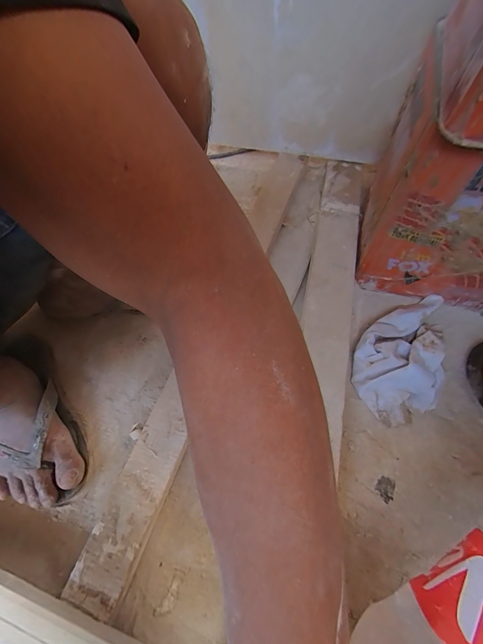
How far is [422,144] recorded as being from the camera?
0.279m

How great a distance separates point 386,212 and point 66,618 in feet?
1.839

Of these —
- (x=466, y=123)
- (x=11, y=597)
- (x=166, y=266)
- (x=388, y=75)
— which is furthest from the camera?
(x=388, y=75)

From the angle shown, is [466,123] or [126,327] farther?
[126,327]

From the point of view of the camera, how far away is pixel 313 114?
49.3 cm

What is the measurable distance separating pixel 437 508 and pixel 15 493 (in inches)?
20.11

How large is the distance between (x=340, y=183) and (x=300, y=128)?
125mm

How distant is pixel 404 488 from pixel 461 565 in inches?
6.66

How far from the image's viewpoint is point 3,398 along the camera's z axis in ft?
1.115

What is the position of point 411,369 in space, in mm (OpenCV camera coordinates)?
(227, 64, 372)

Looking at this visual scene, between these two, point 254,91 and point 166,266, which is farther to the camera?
point 254,91

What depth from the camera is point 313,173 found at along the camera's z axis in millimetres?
609

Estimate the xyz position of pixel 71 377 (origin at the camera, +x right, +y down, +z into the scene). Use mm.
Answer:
(-262, 85, 431)

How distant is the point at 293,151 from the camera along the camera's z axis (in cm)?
56.4

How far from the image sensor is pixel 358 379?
0.395 meters

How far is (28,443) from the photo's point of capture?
34.6cm

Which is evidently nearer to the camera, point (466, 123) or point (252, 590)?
point (252, 590)

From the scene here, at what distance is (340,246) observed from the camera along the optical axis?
1.496 feet

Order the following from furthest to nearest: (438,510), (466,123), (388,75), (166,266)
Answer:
1. (388,75)
2. (438,510)
3. (466,123)
4. (166,266)

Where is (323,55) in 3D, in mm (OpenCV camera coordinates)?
(128, -418, 438)

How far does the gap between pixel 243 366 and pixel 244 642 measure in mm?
114

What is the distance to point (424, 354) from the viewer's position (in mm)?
386

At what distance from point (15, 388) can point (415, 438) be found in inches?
20.60
